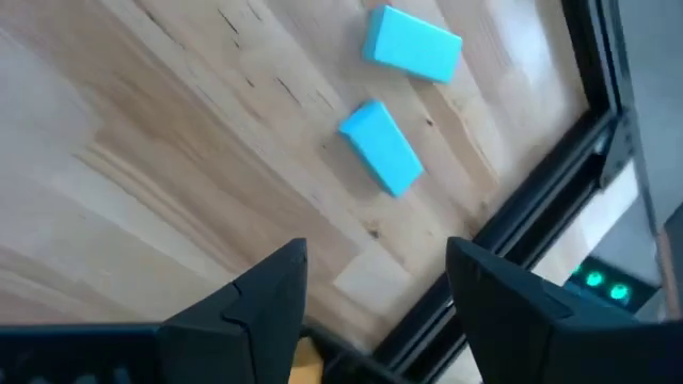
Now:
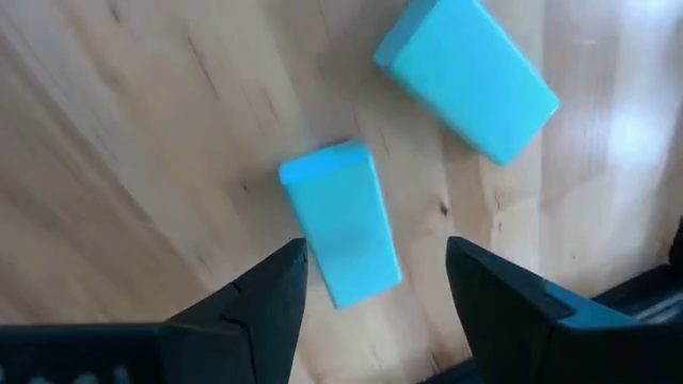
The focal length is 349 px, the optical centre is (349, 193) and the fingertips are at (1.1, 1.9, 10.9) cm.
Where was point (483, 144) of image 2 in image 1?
[433, 76]
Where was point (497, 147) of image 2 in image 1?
[441, 75]
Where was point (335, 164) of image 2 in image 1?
[367, 117]
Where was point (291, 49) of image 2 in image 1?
[323, 67]
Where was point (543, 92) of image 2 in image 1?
[450, 36]
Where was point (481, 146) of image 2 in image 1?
[432, 78]
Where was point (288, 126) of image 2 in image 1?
[335, 105]
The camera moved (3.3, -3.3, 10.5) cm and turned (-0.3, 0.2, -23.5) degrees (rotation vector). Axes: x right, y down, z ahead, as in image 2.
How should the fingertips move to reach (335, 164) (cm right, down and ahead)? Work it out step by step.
In image 1: (367, 117)
Lens distortion: small
Without the rotation = (367, 117) rotated by (0.3, -0.2, 23.5) degrees = (395, 128)
Shift in x = 395 − 335 = 60 px
Pixels from centre = 395 − 349 = 46 px
Depth = (focal length × move right − pixels from centre × move ahead) / shift = (349 × 3.3 − 46 × 10.5) / 60 = (1151.7 − 483) / 60 = 668.7 / 60 = 11.1 cm
Right of the camera = (x − centre x) × depth / focal length = (335 − 349) × 11.1 / 349 = -0.4 cm
Down from the camera = (y − centre y) × depth / focal length = (164 − 193) × 11.1 / 349 = -0.9 cm
From the fingertips = (right, down, depth) − fingertips = (-0.4, -0.9, 11.1) − (1.1, 1.9, 10.9) = (-1.5, -2.8, 0.2) cm
If I closed now, would that point be between the fingertips? no
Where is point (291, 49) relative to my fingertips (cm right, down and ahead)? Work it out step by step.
In image 1: (323, 67)
Lens distortion: small
Without the rotation = (323, 67) rotated by (0.3, -0.2, 23.5) degrees = (375, 65)
Shift in x = 375 − 291 = 84 px
Pixels from centre = 375 − 349 = 26 px
Depth = (focal length × move right − pixels from centre × move ahead) / shift = (349 × 3.3 − 26 × 10.5) / 84 = (1151.7 − 273) / 84 = 878.7 / 84 = 10.5 cm
Right of the camera = (x − centre x) × depth / focal length = (291 − 349) × 10.5 / 349 = -1.7 cm
Down from the camera = (y − centre y) × depth / focal length = (49 − 193) × 10.5 / 349 = -4.3 cm
From the fingertips = (right, down, depth) − fingertips = (-1.7, -4.3, 10.5) − (1.1, 1.9, 10.9) = (-2.8, -6.2, -0.4) cm
If I closed now, would that point be between the fingertips? no
